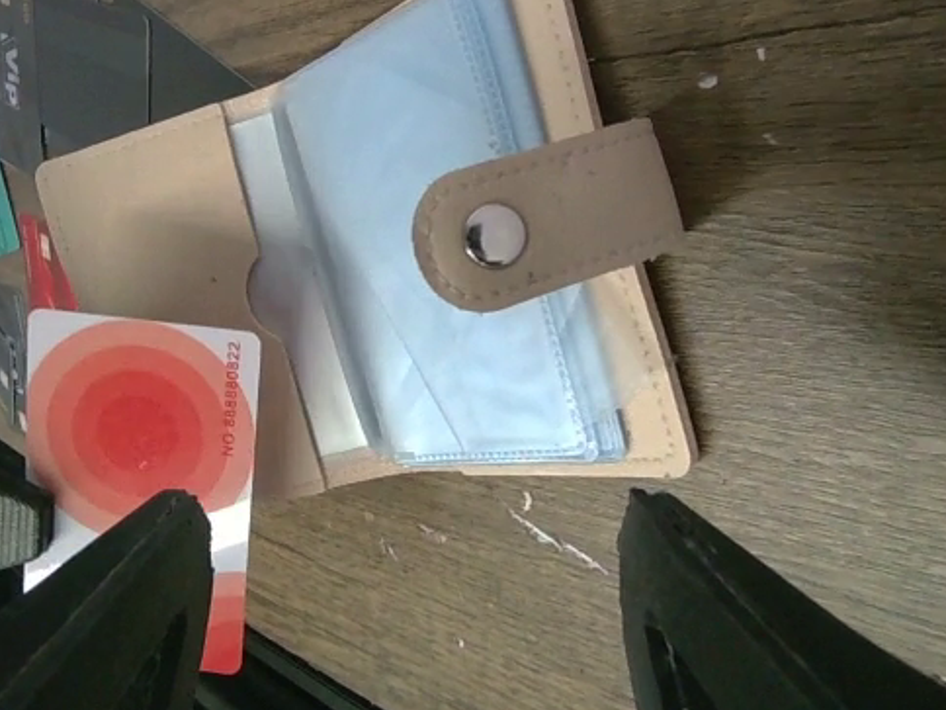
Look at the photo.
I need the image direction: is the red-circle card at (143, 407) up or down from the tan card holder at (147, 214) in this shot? down
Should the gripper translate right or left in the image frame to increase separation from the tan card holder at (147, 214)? right
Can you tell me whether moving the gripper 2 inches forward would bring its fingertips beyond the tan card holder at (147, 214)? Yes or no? no
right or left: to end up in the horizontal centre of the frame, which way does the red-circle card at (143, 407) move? right
